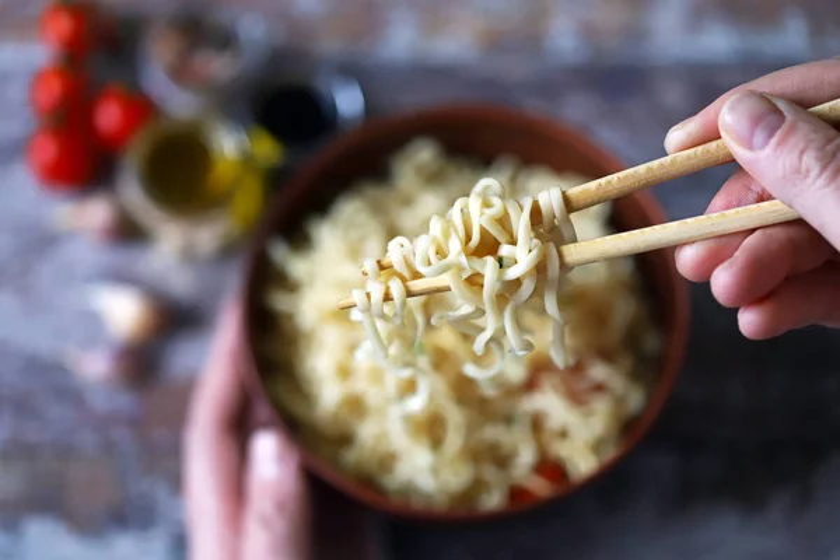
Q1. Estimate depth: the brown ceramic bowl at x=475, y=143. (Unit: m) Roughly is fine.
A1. 0.47 m

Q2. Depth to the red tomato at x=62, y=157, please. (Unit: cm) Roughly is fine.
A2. 51 cm

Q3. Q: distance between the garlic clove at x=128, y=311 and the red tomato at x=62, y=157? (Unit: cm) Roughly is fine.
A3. 7 cm

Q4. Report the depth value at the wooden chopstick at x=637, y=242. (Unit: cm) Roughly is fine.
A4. 35 cm

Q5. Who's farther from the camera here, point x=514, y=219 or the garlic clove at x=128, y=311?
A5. the garlic clove at x=128, y=311

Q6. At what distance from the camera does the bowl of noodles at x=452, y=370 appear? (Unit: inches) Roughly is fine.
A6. 17 in

